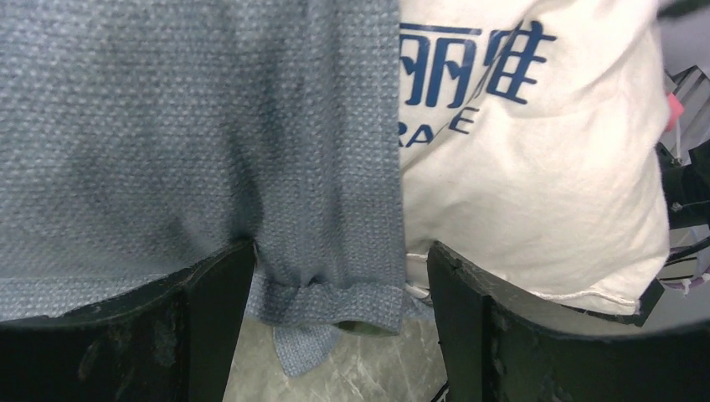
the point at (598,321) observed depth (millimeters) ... 69
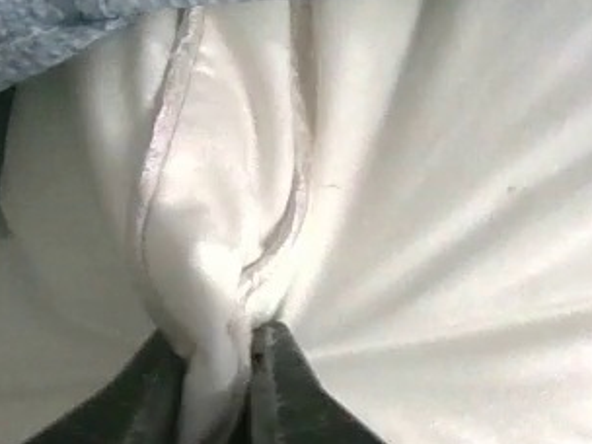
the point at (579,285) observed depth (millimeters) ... 175
